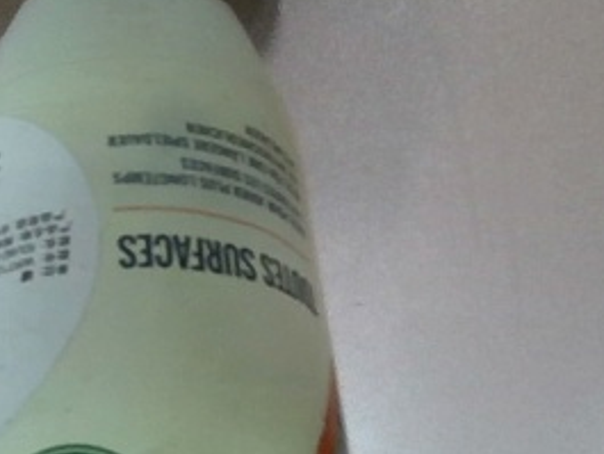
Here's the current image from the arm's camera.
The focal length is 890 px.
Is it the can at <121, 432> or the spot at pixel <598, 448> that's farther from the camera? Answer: the spot at pixel <598, 448>
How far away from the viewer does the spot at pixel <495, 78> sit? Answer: about 224 millimetres
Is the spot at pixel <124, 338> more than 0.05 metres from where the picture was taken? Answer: yes
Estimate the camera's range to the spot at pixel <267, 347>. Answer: about 128 millimetres
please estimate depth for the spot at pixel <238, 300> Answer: about 129 millimetres
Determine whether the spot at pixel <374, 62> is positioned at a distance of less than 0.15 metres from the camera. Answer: no
